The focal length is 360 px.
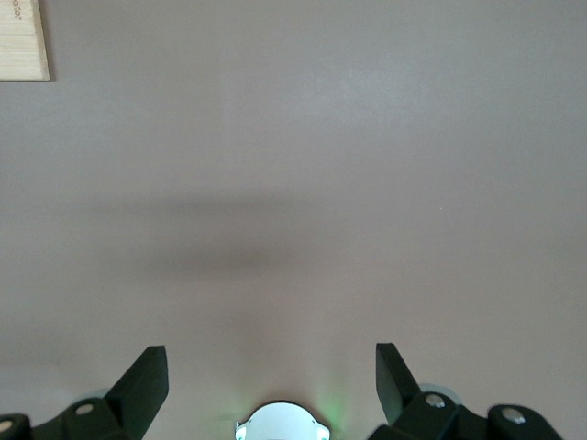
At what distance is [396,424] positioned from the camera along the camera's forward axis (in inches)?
3.79

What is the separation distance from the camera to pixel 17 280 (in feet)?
2.14

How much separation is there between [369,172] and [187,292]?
0.39 metres

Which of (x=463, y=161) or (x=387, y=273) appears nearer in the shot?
(x=463, y=161)

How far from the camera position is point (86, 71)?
564 mm

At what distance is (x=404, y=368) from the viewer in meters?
0.13

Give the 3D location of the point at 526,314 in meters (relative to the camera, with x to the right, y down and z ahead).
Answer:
(0.422, 0.171, 0.645)

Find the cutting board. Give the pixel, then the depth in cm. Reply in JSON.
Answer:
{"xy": [20, 41], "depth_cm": 55.1}

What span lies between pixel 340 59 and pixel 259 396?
0.64m

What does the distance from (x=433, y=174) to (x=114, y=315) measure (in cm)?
63.2

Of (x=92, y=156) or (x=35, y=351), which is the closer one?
(x=92, y=156)

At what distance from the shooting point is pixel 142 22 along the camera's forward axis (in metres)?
0.55

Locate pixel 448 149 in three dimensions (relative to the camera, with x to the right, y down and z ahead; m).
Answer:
(0.249, -0.117, 0.579)

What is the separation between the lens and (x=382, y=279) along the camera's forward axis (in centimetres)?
63.6

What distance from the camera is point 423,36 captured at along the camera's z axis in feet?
1.77

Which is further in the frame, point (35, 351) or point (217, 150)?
point (35, 351)

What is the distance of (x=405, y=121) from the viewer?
1.868 feet

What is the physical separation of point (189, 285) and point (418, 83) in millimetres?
520
